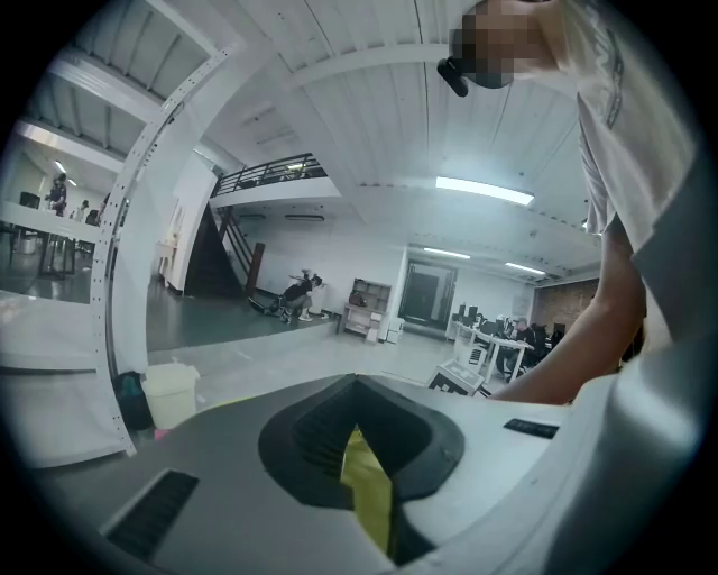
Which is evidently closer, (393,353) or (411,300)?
(393,353)

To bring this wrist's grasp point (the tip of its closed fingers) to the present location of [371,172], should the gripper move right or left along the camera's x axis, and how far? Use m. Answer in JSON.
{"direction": "right", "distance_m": 0.188}

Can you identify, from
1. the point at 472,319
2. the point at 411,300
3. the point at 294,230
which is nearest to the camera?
the point at 472,319

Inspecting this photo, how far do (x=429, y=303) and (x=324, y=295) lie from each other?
4.120 meters

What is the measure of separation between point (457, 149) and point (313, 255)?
3.825 metres

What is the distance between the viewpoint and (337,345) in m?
2.989

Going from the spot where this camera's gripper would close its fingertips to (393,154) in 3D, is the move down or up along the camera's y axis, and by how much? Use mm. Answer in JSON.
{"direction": "up", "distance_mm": 1841}

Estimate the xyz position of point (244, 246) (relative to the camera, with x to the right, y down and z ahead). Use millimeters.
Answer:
(-3187, -1100, 4069)

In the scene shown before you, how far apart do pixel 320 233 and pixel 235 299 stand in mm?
2679

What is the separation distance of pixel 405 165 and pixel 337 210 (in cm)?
237.3

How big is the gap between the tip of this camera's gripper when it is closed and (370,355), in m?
3.021

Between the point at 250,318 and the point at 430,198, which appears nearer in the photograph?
the point at 250,318

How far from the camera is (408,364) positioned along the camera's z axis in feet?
9.089

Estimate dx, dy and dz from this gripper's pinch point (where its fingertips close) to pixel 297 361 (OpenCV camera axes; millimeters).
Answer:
(-823, 932, 1939)

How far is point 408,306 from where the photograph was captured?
6.389 m

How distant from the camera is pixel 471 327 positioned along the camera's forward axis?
364.0cm

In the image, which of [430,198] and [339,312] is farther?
[339,312]

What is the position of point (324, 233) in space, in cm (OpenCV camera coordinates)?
(-94.1, -144.0, 438.9)

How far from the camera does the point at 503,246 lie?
3476mm

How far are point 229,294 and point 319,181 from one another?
305.4 centimetres

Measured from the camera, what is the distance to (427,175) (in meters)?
2.162

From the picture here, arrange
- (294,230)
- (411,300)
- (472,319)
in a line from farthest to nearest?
(411,300), (294,230), (472,319)

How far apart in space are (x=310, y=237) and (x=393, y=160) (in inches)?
121.94

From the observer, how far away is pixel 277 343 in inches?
80.05

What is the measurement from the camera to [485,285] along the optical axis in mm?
5271

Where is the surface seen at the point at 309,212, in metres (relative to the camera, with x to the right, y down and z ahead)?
(-1.416, -2.060, 4.405)

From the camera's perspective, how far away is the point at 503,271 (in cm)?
507.7
